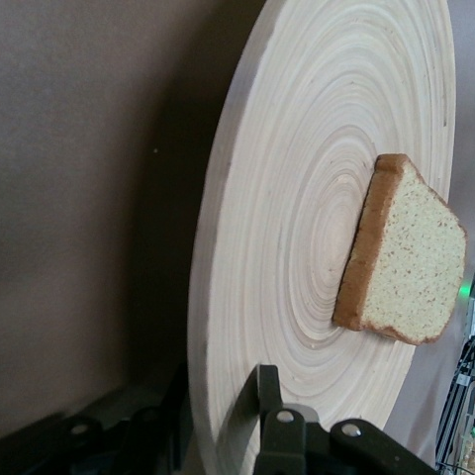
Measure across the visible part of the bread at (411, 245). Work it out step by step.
True size ≈ 10.9 cm
Edges: (385, 336), (429, 186)
Size in the image = sqrt((429 - 385)^2 + (336 - 186)^2) = 156 px
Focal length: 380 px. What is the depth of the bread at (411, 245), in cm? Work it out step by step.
Depth = focal length * true size / size in the image = 380 * 10.9 / 156 = 26.6 cm
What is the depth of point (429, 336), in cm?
30.1
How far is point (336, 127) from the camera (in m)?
0.193
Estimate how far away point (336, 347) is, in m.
0.248
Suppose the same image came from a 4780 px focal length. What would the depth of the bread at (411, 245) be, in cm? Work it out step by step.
Depth = focal length * true size / size in the image = 4780 * 10.9 / 156 = 334.0 cm
